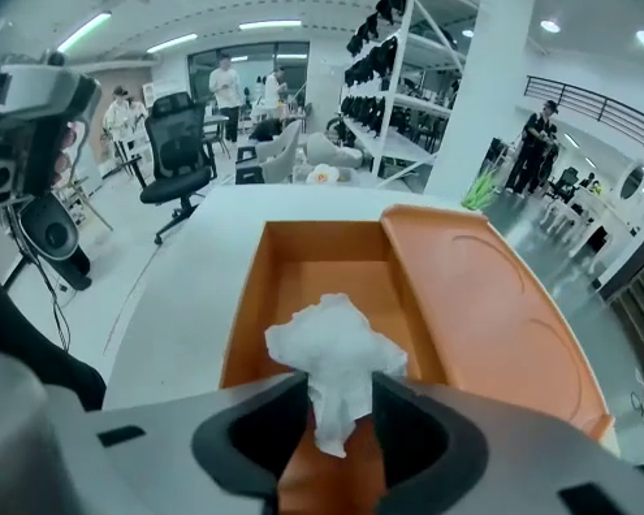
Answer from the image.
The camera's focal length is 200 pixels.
Operator: Give a pixel on the orange box, and its distance along the optical axis in centimetres.
Robot: (246,320), 13.6 centimeters
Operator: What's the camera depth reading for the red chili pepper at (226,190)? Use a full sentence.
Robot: No red chili pepper in view, so I can't say.
Operator: If I'm looking through this camera, how far away is the spot at pixel (384,330)? Tell me briefly.
Robot: It's about 16.4 centimeters away.
